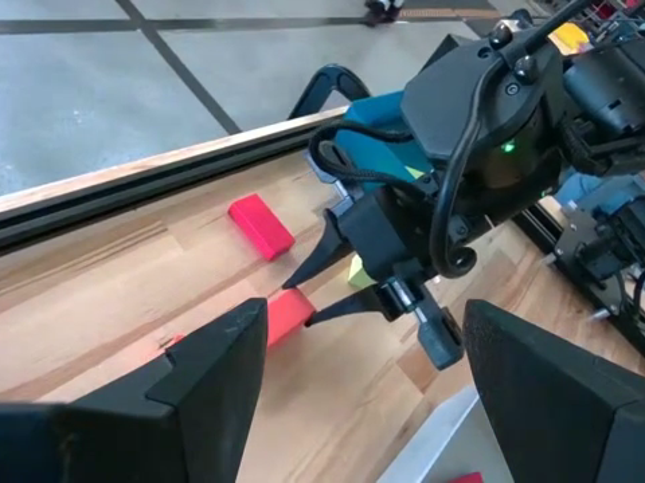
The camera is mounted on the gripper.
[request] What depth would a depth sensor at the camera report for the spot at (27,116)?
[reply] 1396 millimeters.
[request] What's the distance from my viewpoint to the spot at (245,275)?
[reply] 372 millimeters.
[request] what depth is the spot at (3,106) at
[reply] 1374 millimeters.
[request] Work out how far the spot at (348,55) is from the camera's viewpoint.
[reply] 2759 millimeters.
